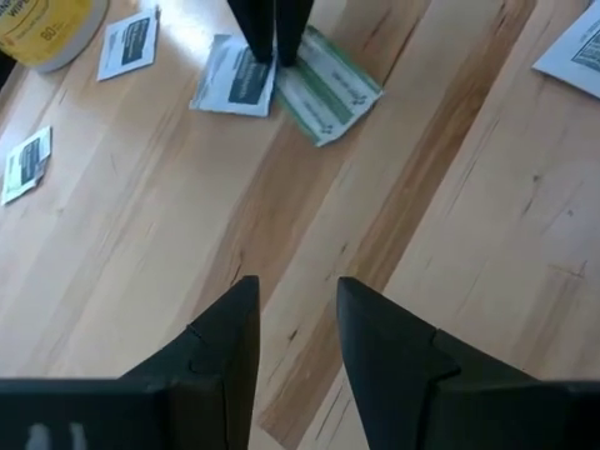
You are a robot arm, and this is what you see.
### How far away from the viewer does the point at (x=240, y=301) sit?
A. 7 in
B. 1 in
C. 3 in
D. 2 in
C. 3 in

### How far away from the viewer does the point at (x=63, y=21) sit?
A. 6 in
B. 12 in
B. 12 in

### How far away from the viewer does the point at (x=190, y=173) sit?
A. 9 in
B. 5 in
A. 9 in

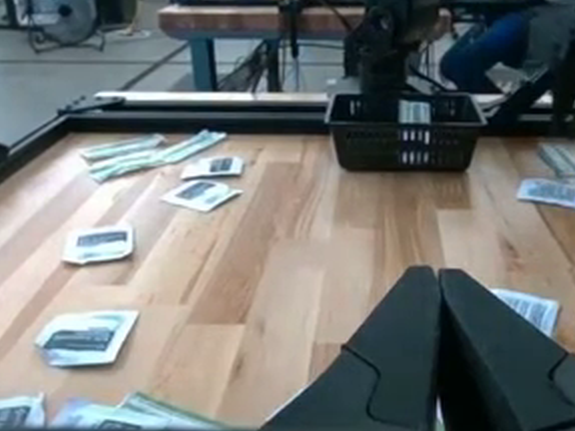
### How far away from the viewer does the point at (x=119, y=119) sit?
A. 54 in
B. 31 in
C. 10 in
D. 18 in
B. 31 in

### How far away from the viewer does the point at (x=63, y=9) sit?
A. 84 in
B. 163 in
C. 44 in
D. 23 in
B. 163 in

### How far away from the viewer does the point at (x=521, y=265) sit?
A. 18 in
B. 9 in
A. 18 in

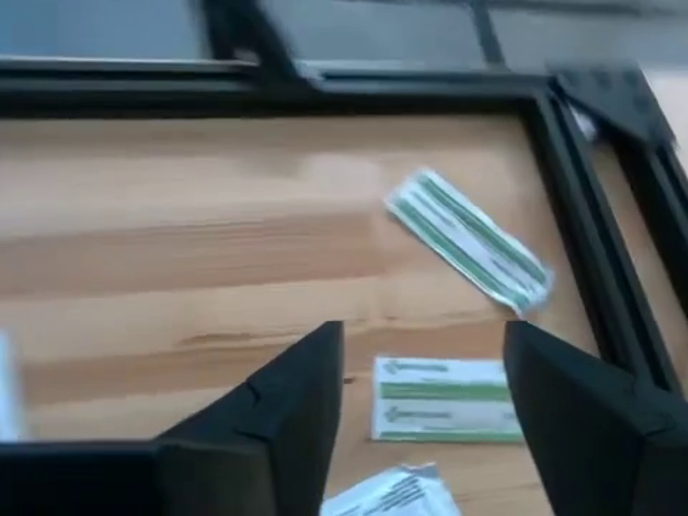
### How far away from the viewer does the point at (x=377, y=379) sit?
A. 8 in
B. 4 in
A. 8 in

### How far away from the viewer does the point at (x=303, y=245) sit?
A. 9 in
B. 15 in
A. 9 in

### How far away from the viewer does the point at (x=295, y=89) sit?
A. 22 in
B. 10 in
B. 10 in

